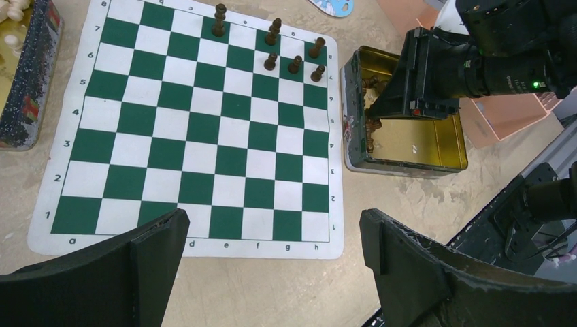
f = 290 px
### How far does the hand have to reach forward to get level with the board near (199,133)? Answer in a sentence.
It's 0.186m.

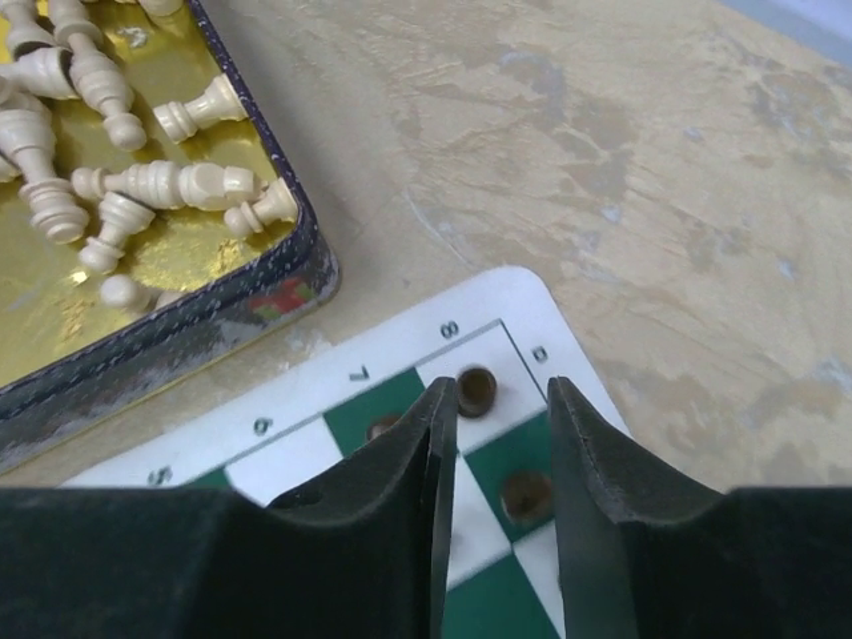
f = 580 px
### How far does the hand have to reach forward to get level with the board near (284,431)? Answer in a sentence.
It's 0.017m.

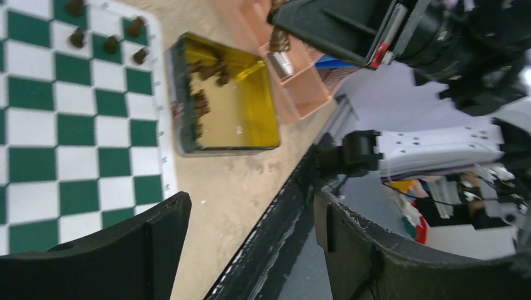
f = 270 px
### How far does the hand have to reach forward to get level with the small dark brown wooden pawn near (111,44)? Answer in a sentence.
It's 0.242m.

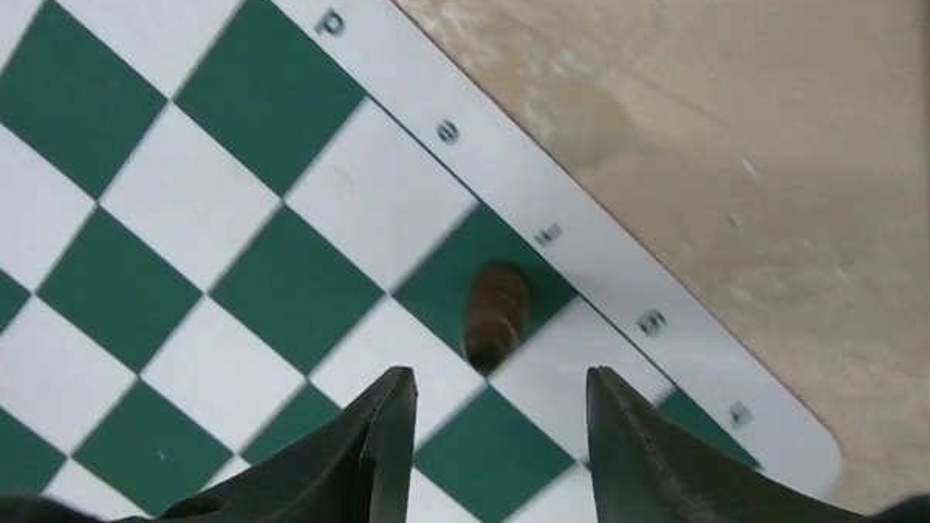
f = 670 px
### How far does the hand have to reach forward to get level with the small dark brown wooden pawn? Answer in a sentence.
It's 0.024m.

